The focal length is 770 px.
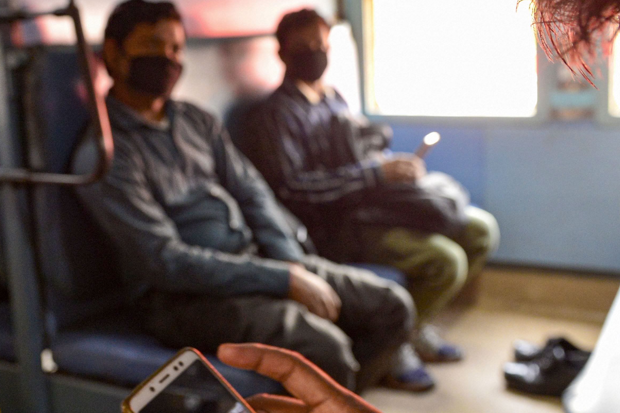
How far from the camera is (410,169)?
135 inches

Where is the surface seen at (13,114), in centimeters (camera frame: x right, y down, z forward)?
(-86, -27, 217)

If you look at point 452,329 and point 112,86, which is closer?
point 112,86

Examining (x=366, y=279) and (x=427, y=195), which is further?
(x=427, y=195)

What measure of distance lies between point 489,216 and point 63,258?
2.43 metres

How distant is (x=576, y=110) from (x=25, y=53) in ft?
9.94

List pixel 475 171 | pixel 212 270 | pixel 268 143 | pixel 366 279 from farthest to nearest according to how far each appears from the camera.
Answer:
pixel 475 171 > pixel 268 143 > pixel 366 279 > pixel 212 270

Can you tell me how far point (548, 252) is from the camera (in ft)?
14.3

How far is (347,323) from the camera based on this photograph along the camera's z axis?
2540 mm

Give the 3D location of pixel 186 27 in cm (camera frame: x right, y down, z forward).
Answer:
(-51, -74, 311)

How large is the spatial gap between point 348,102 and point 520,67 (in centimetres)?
173

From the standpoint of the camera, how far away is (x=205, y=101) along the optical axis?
3086 millimetres

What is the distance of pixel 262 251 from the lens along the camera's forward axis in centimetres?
273

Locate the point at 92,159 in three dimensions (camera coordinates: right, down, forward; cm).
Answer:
(-64, -14, 220)

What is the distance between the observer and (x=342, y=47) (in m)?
4.21

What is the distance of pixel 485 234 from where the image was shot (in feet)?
12.5

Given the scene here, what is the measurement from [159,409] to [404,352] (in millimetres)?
2095

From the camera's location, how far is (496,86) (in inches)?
135

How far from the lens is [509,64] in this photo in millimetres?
2578

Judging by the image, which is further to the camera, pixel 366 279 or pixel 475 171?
pixel 475 171

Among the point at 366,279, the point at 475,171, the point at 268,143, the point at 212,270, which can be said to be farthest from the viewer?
the point at 475,171

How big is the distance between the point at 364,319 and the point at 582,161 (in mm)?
2133

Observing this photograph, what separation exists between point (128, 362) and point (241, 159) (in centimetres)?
100
